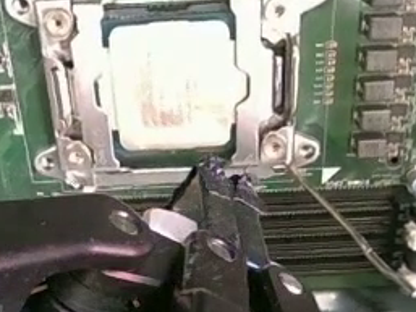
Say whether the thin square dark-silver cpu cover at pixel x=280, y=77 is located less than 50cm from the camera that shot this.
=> yep
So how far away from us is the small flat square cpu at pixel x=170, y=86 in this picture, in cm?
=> Around 21.5cm.
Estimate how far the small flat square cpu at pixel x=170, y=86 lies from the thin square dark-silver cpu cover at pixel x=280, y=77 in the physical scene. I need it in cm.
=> I get 3.7cm.
